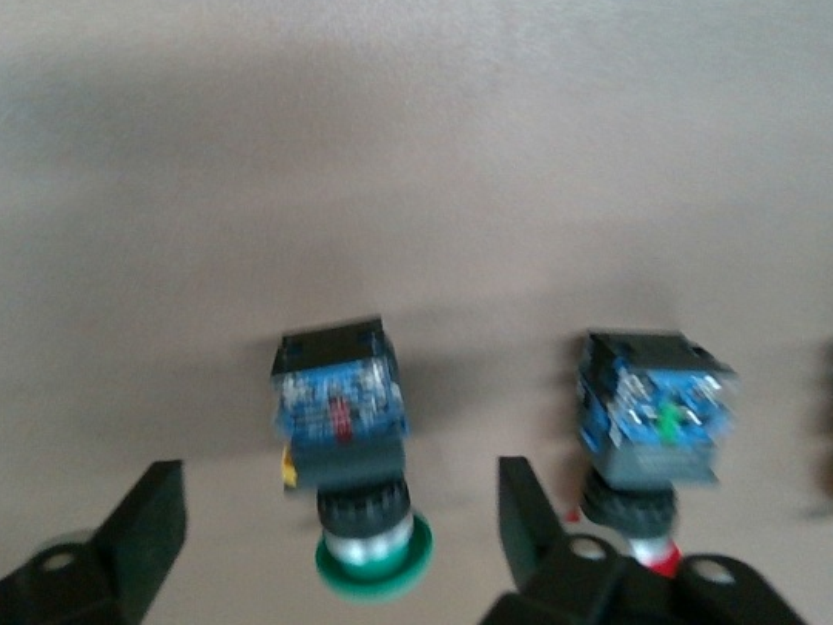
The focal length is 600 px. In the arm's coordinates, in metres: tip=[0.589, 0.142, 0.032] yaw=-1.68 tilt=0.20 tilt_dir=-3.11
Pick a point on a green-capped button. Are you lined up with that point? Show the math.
Green-capped button: pixel (354, 479)
Spot straight below the gripper: (340, 467)
Gap right in the picture ≈ 0.003 m
Gap up in the picture ≈ -0.004 m
Picture right, in the arm's axes = (cos(yaw), sin(yaw)) = (cos(-1.68), sin(-1.68)) = (-0.109, -0.994)
Picture up, in the arm's axes = (-sin(yaw), cos(yaw)) = (0.994, -0.109)
Move = gap right · picture right + gap up · picture up = 0.003 · (-0.109, -0.994) + (-0.004) · (0.994, -0.109) = (-0.004, -0.003) m
Target = tip + move = (0.589, 0.142) + (-0.004, -0.003) = (0.585, 0.139) m
Distance to move = √((-0.004)² + (-0.003)²) = 0.005 m
Lined up (within 0.02 m)? 0.005 < 0.02, so yes
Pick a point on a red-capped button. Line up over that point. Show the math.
Red-capped button: pixel (651, 426)
Spot straight below the gripper: (340, 467)
Gap right in the picture ≈ 0.091 m
Gap up in the picture ≈ 0.006 m
Picture right, in the arm's axes = (cos(yaw), sin(yaw)) = (cos(-1.68), sin(-1.68)) = (-0.109, -0.994)
Picture up, in the arm's axes = (-sin(yaw), cos(yaw)) = (0.994, -0.109)
Move = gap right · picture right + gap up · picture up = 0.091 · (-0.109, -0.994) + 0.006 · (0.994, -0.109) = (-0.004, -0.091) m
Target = tip + move = (0.589, 0.142) + (-0.004, -0.091) = (0.585, 0.051) m
Distance to move = √((-0.004)² + (-0.091)²) = 0.091 m
Lined up before moving (within 0.02 m)? 0.091 ≥ 0.02, so no
